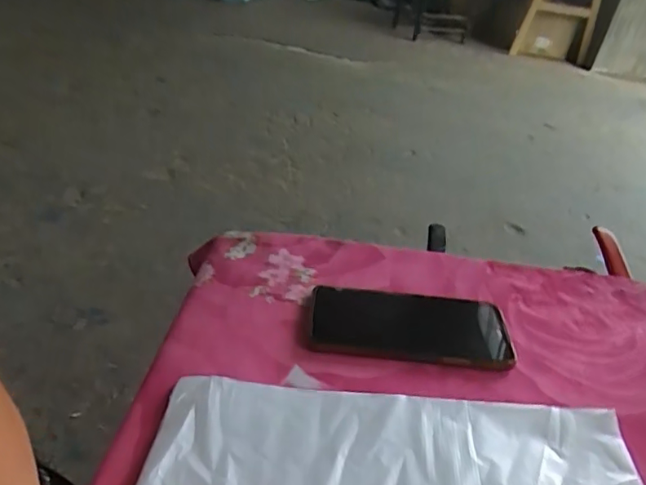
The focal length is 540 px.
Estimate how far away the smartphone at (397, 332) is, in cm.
45.5
